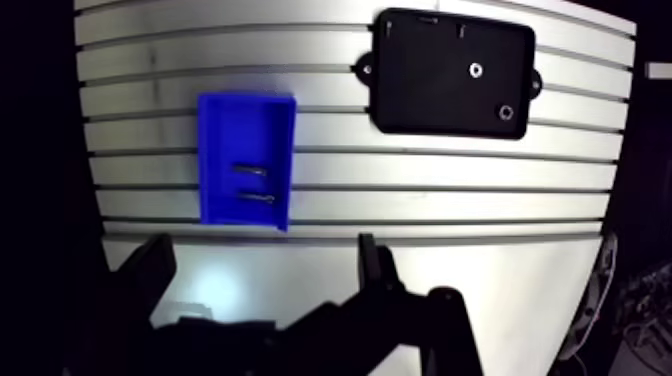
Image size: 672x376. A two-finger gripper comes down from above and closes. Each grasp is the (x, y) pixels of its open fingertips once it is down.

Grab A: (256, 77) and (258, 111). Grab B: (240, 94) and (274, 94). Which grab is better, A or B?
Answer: A

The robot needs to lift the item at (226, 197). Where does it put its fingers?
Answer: [[194, 173], [226, 177]]

